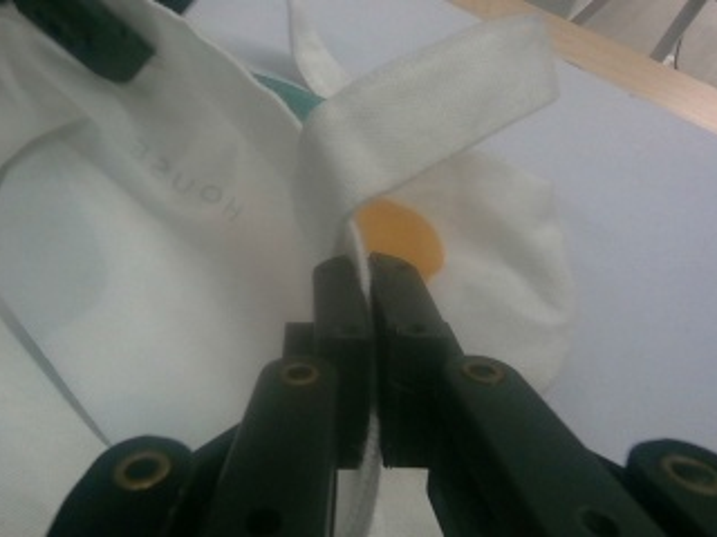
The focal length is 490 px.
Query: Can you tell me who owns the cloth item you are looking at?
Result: No, I can't tell from the photo.
Query: Tell me if the surface at column 682, row 175 is nearer to the camera than 0.1 meters.
Result: nope
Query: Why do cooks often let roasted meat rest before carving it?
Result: Resting helps the meat hold on to its juices when it is cut.
Query: how far between the surface at column 682, row 175 and the strap @ column 426, row 97
Result: 0.264 meters
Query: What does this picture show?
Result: It shows a dark robotic gripper pinching the edge of a white cloth bag on a pale tabletop.
Query: whats closer to the camera the strap @ column 426, row 97 or the white cloth tote bag @ column 124, row 278
Result: the strap
Query: What's the camera depth reading for the surface at column 384, row 323?
Result: 0.082 meters
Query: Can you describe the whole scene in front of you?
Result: My dark gripper fingers are closed around the edge of a white cloth item that looks like a tote bag, with a strap folded over near the fingertips. The cloth has an orange-yellow round patch and some faint lettering, and it lies on a pale surface with a wooden edge. At the upper left, part of another dark object is visible against the cloth.
